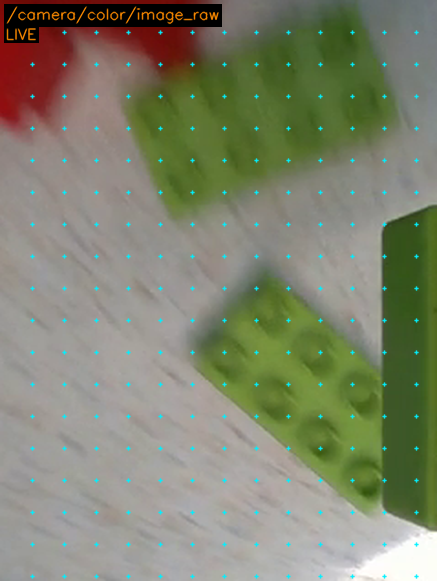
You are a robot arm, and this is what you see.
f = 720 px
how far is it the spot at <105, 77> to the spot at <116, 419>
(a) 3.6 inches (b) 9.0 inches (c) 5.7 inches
a
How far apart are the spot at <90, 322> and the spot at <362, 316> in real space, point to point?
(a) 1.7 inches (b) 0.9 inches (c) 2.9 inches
c
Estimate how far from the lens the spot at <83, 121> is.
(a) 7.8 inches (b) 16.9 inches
a
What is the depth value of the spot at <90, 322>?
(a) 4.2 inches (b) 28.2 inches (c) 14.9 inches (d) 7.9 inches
d
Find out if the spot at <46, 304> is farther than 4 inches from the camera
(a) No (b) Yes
b
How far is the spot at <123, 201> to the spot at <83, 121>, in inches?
0.9 inches
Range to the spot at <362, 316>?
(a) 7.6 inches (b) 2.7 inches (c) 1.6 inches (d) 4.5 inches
a
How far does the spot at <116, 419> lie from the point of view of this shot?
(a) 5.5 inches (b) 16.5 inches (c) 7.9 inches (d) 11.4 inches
c
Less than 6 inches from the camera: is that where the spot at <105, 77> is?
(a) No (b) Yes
a
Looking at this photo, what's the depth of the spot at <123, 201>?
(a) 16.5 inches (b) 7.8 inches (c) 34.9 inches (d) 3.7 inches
b
